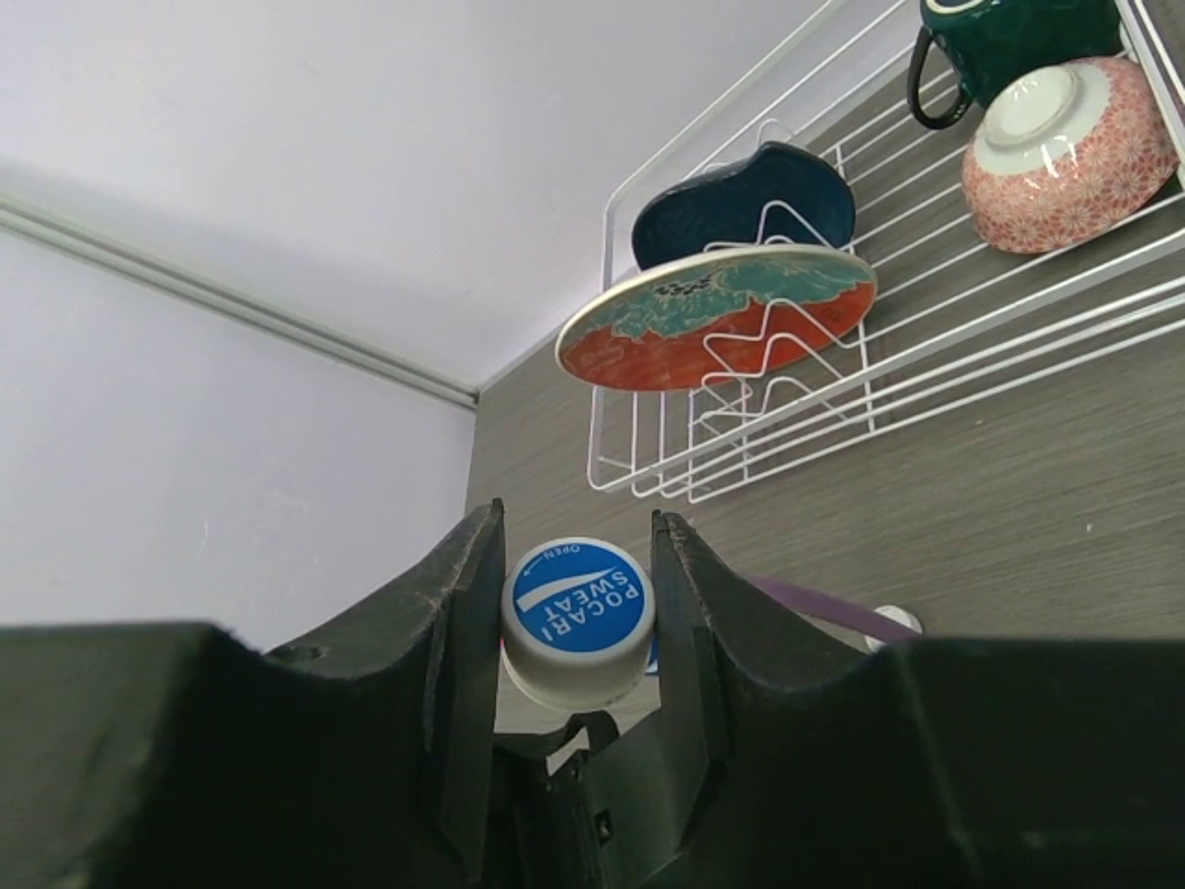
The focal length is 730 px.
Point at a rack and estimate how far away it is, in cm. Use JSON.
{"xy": [969, 323], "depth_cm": 45.3}
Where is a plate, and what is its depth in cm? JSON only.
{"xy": [639, 338], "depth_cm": 52.0}
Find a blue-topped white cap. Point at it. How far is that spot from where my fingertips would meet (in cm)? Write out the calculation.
Where the fingertips would meet: pixel (581, 531), depth: about 14.9 cm
Blue-topped white cap: pixel (578, 597), depth: about 13.2 cm
Ahead = object depth - fingertip depth = 13.2 - 14.9 = -1.7 cm
Right of the fingertips: about 0.0 cm
Down from the fingertips: about 1.0 cm
Distance = sqrt(ahead^2 + right^2 + down^2) = sqrt((-1.7)^2 + 0.0^2 + 1.0^2) = 2.0 cm
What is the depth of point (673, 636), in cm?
12.3
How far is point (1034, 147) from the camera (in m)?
0.39
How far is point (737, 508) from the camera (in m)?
0.58
